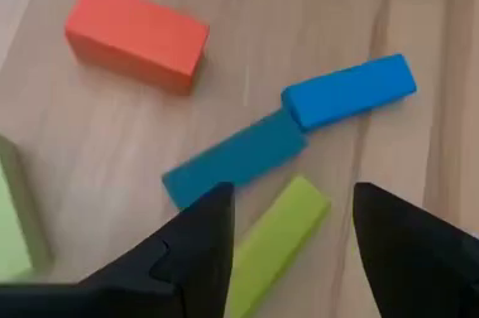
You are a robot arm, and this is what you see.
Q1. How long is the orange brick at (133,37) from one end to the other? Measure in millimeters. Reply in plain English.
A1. End to end, the orange brick at (133,37) spans about 60 millimetres.

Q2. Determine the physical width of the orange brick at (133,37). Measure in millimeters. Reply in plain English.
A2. To grasp the orange brick at (133,37), the gripper must open about 38 millimetres.

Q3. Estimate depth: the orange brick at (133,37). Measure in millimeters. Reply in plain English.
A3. Measured from the camera, the orange brick at (133,37) is 187 millimetres away.

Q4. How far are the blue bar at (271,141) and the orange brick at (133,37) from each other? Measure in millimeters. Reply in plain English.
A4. The 3D distance between the blue bar at (271,141) and the orange brick at (133,37) comes to 83 millimetres.

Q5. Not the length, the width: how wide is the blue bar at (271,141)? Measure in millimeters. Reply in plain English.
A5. The blue bar at (271,141) is roughly 24 millimetres across.

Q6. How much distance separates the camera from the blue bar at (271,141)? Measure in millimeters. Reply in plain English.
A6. The blue bar at (271,141) appears at a camera distance of 207 millimetres.

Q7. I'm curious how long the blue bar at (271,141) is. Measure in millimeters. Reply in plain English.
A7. Measured end to end, the blue bar at (271,141) is approximately 73 millimetres.

